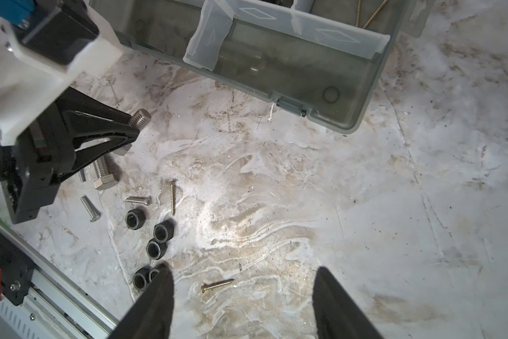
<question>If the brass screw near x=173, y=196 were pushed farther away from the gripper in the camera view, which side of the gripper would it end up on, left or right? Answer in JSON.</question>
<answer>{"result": "left"}</answer>
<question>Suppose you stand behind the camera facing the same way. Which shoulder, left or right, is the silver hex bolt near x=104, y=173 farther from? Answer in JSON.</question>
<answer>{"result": "right"}</answer>
